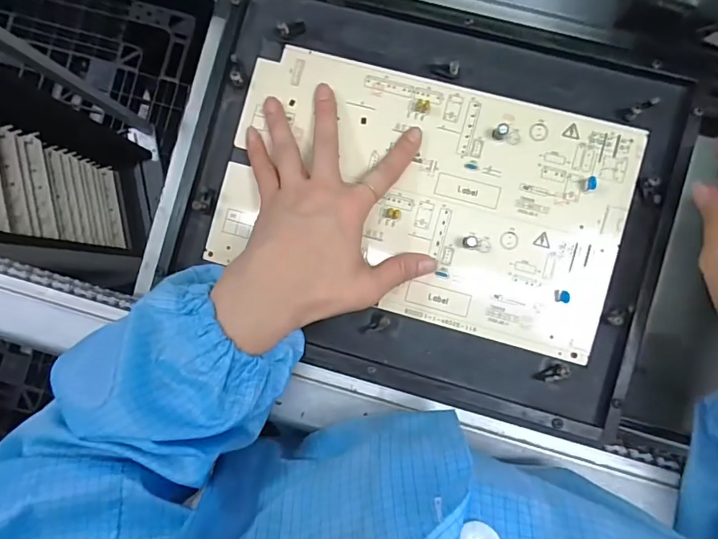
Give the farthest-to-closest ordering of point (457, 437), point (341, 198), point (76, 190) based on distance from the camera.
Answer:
1. point (76, 190)
2. point (341, 198)
3. point (457, 437)

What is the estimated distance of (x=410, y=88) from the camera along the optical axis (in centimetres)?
34.4

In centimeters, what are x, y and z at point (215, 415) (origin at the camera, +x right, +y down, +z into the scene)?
(-8.3, 8.5, 27.3)

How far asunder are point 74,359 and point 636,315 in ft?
1.23

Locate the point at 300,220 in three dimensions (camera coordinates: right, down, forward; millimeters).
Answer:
(-36, -31, 288)

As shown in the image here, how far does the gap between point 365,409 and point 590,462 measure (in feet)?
0.54

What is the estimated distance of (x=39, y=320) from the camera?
0.36 meters

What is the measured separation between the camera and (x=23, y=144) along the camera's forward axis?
27.81 inches

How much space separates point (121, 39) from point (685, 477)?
110.2 centimetres

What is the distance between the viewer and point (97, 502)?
0.25m

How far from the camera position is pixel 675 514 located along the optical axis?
31.2 cm

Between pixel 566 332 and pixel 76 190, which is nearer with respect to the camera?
pixel 566 332

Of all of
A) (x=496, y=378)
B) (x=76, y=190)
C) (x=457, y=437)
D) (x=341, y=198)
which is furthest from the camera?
(x=76, y=190)

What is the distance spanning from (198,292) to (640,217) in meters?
0.30

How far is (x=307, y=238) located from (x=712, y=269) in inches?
9.31

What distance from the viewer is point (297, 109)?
1.149 feet

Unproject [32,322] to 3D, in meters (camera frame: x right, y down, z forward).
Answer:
(-0.250, 0.041, 0.361)

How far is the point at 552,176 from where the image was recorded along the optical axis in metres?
0.33

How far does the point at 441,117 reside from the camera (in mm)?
342

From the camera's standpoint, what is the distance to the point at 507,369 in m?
0.34

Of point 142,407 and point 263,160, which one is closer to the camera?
point 142,407

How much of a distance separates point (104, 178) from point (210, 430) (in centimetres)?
79.6

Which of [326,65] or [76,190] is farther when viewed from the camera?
[76,190]
